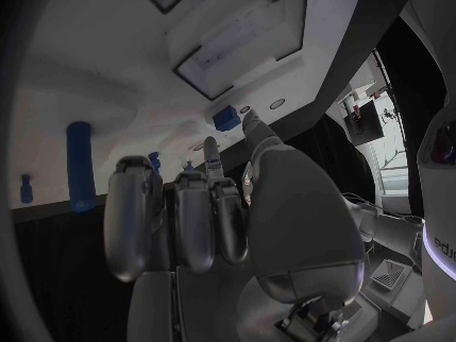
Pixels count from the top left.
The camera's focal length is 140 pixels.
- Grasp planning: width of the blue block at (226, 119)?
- 2.5 centimeters
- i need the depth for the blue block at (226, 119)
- 14.1 centimeters
